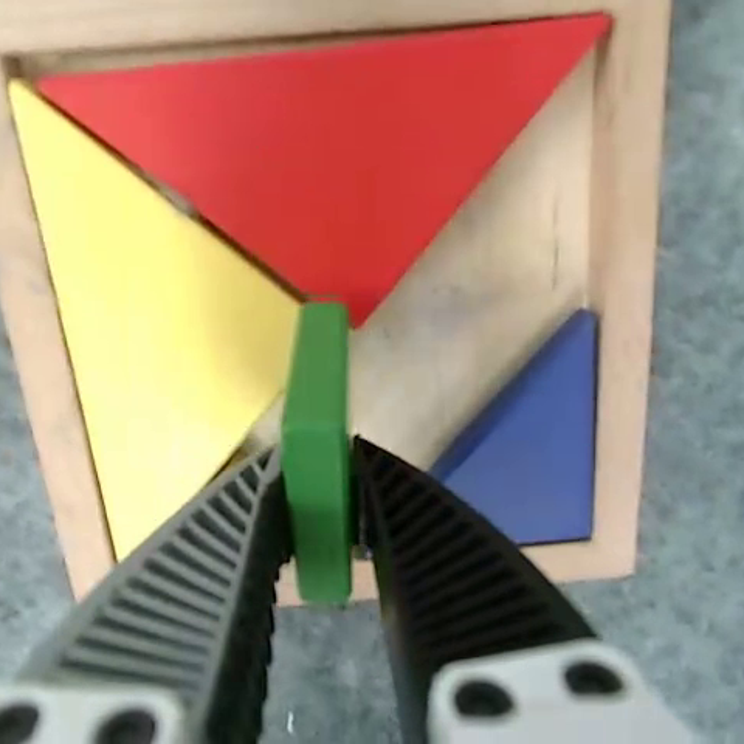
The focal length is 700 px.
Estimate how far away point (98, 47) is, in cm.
11.7
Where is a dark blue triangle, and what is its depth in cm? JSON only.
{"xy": [535, 442], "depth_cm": 14.2}
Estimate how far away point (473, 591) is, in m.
0.090
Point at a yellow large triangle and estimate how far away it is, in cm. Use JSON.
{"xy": [149, 357], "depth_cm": 13.2}
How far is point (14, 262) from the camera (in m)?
0.127
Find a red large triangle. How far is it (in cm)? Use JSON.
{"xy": [335, 172], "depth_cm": 12.4}
